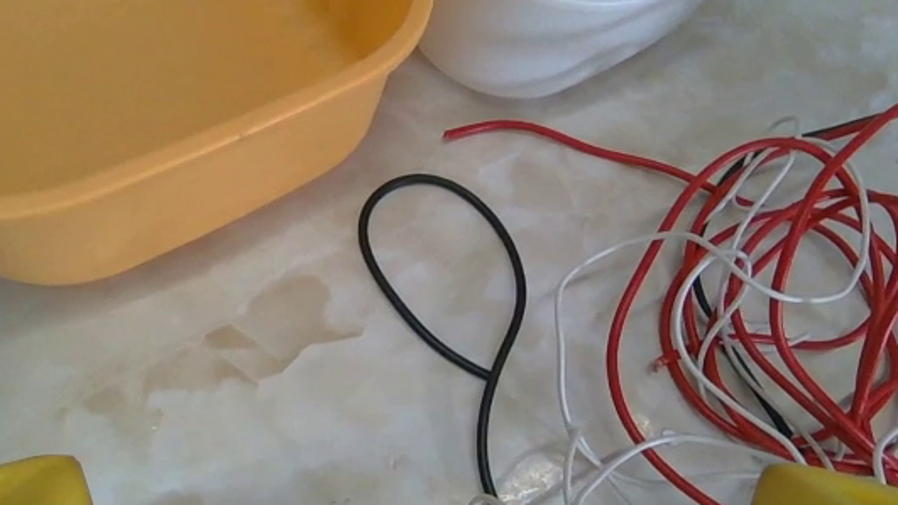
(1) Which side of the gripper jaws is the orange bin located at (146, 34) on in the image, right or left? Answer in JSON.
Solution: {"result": "left"}
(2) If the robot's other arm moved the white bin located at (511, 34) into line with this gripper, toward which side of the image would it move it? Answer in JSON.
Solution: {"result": "left"}
